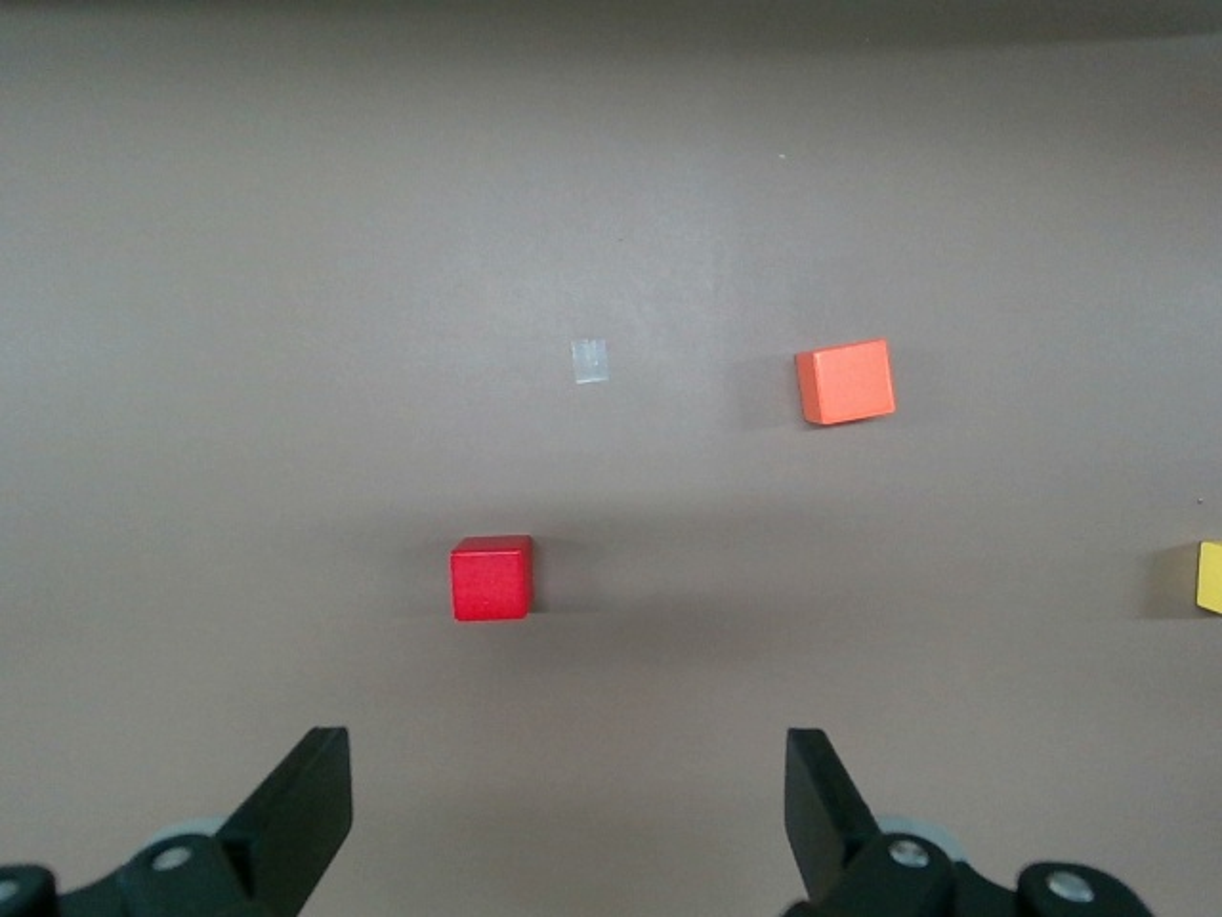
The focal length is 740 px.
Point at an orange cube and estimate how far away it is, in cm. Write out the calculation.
Position in the image: (842, 381)
Endpoints: (801, 390), (890, 375)
Apparent span = √((890 − 801)² + (390 − 375)²) = 90 px
Physical span ≈ 5.8 cm
Distance = focal length × physical span ÷ apparent span = 740 × 5.8 ÷ 90 = 47.7 cm
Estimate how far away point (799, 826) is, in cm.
14.1
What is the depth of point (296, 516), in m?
0.541
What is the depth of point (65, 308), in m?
0.524
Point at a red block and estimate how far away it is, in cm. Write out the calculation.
Position in the image: (489, 568)
Endpoints: (451, 577), (531, 577)
Apparent span = 531 − 451 = 80 px
Physical span ≈ 5.1 cm
Distance = focal length × physical span ÷ apparent span = 740 × 5.1 ÷ 80 = 47.2 cm
